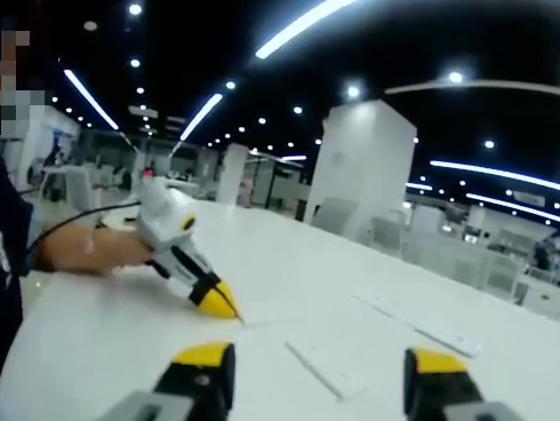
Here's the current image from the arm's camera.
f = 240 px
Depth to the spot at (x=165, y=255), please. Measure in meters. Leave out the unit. 0.296
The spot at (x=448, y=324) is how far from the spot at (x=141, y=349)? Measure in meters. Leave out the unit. 0.516
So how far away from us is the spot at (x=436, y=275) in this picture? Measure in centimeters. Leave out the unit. 80.9
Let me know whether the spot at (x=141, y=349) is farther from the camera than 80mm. Yes.
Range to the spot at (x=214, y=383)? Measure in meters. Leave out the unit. 0.068
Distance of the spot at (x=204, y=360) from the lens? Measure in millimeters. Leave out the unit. 81
